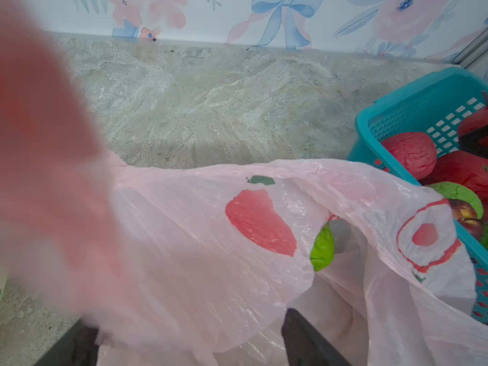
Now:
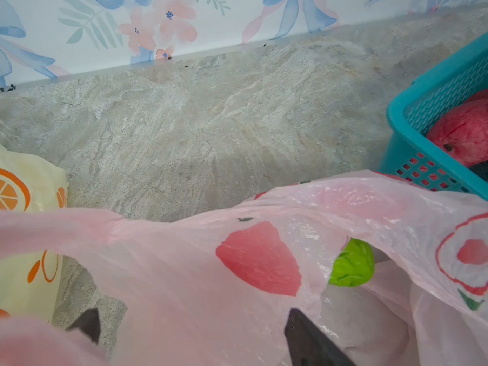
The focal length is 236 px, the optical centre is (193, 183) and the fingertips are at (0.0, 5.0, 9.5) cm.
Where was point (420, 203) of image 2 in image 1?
[393, 188]
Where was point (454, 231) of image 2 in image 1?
[415, 215]
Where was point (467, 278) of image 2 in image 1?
[416, 258]
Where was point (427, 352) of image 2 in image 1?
[375, 326]
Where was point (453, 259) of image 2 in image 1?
[409, 240]
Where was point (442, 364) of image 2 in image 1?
[386, 335]
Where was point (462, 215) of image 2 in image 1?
[423, 201]
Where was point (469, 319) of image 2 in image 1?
[416, 291]
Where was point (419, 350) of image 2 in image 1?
[368, 324]
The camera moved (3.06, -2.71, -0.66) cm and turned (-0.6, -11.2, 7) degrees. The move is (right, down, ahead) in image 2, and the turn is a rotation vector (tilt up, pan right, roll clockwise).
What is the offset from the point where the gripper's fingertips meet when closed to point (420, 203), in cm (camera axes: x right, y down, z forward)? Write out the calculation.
In image 1: (393, 188)
Lens distortion: small
Corrected for the turn = (393, 188) rotated by (0.6, 11.2, -7) degrees = (488, 153)
Disparity in x = 488 - 420 = 68 px
Pixels from centre = 488 - 193 = 295 px
Depth = (focal length × move right - pixels from centre × move ahead) / disparity = (236 × 3.06 - 295 × (-0.66)) / 68 = (722.16 - (-194.7)) / 68 = 916.86 / 68 = 13.5 cm
Right of the camera ≈ 13.1 cm
Down from the camera ≈ 1.0 cm
From the fingertips = (right, down, depth) - fingertips = (13.1, 1.0, 13.5) - (0.0, 5.0, 9.5) = (13.1, -4.0, 4.0) cm
Would the fingertips close on that exact spot? no
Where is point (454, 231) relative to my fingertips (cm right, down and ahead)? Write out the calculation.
In image 1: (415, 215)
Lens distortion: small
Corrected for the turn = (415, 215) rotated by (0.6, 11.2, -7) degrees = (526, 183)
Disparity in x = 526 - 454 = 72 px
Pixels from centre = 526 - 193 = 333 px
Depth = (focal length × move right - pixels from centre × move ahead) / disparity = (236 × 3.06 - 333 × (-0.66)) / 72 = (722.16 - (-219.78)) / 72 = 941.94 / 72 = 13.1 cm
Right of the camera ≈ 14.6 cm
Down from the camera ≈ 2.5 cm
From the fingertips = (right, down, depth) - fingertips = (14.6, 2.5, 13.1) - (0.0, 5.0, 9.5) = (14.6, -2.5, 3.6) cm
Would the fingertips close on that exact spot? no
